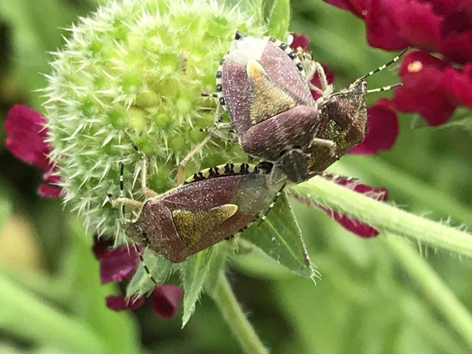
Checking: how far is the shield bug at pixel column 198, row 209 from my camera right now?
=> About 7.7 centimeters.
